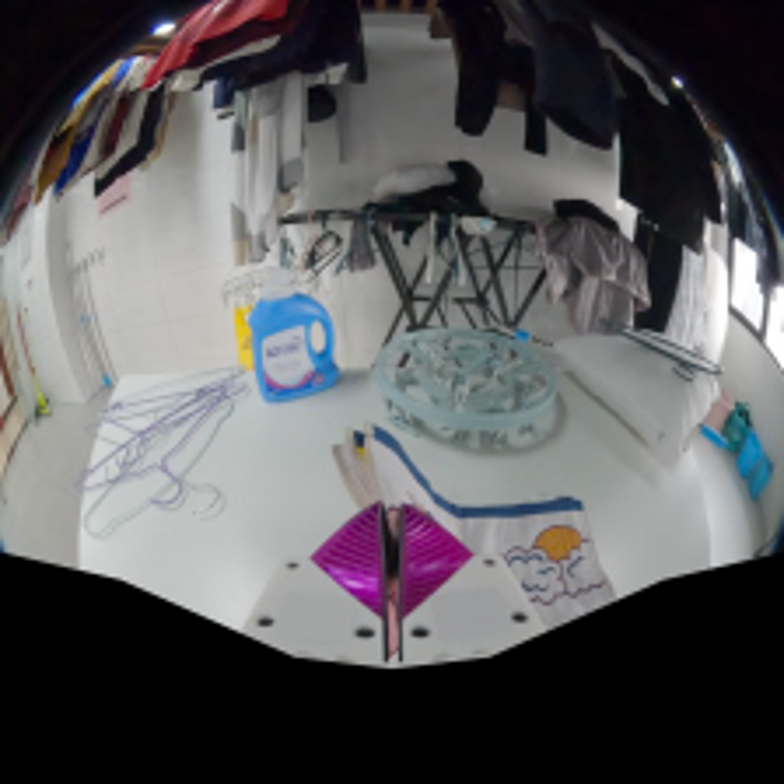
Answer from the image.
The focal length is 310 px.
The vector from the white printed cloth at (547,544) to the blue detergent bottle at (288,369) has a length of 0.475 metres.
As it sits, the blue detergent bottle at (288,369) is 0.214 metres tall.
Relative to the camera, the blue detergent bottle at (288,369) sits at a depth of 0.512 metres.
